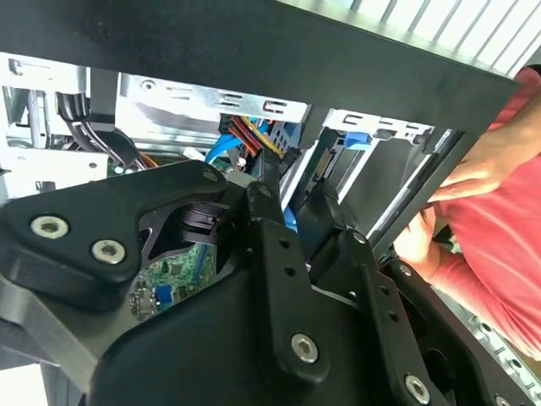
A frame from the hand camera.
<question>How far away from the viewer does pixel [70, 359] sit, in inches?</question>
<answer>about 2.5 in</answer>
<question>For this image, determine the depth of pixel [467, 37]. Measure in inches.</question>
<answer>about 15.3 in</answer>
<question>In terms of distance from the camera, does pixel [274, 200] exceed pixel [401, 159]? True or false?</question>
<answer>false</answer>
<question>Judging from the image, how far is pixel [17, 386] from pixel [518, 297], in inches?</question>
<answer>about 33.4 in</answer>
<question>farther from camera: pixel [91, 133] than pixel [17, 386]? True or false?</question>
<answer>false</answer>
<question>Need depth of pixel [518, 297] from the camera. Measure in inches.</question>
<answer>about 27.4 in</answer>
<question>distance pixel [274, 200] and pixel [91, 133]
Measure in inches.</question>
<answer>about 4.4 in</answer>
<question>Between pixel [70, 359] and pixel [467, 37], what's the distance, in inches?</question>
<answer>about 18.8 in</answer>
